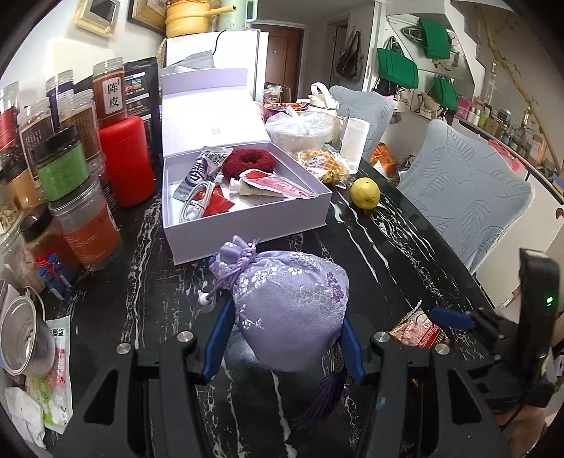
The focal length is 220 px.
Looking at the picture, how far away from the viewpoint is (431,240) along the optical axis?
0.33 meters

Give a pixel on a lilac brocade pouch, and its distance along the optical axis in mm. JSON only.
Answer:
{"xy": [289, 310], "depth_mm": 88}

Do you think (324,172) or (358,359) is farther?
(324,172)

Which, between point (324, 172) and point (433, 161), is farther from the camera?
point (433, 161)

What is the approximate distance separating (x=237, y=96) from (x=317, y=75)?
315.0 cm

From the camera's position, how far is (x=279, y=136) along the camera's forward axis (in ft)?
1.34

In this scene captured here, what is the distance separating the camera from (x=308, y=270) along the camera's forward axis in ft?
0.32

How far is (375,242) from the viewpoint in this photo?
1.007 feet

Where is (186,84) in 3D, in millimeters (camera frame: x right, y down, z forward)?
(-232, -381, 396)

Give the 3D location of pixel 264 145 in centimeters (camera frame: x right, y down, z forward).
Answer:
(-3.3, -19.4, 42.1)

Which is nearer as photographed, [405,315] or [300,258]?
[300,258]

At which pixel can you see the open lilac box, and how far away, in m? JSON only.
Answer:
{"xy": [246, 218], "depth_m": 0.251}

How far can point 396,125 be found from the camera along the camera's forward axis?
1820 millimetres

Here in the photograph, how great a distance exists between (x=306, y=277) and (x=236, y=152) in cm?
34.7

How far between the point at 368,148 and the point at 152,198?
0.69 m

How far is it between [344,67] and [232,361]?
8.192ft

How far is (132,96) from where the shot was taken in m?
0.29

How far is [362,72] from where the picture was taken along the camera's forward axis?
1.48 metres

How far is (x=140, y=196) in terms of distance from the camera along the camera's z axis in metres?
0.32
